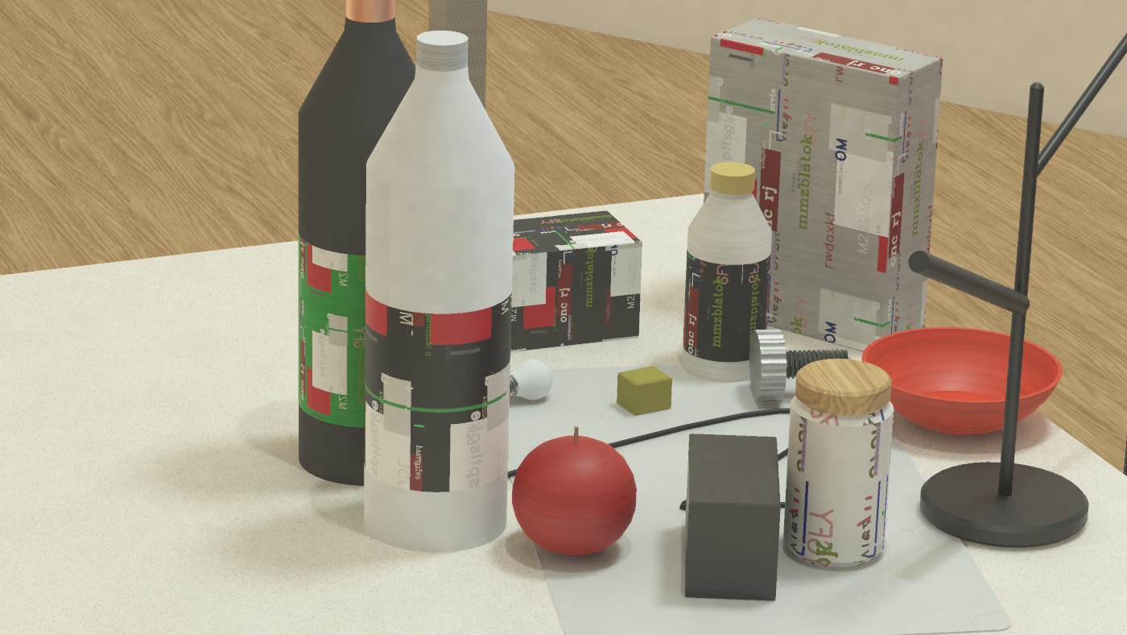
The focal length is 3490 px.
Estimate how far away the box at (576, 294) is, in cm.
255.8
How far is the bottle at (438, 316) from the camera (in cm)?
212.3
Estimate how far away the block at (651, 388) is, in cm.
230.6
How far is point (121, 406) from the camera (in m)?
2.31
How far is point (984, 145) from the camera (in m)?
5.51
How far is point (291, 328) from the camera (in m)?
2.45
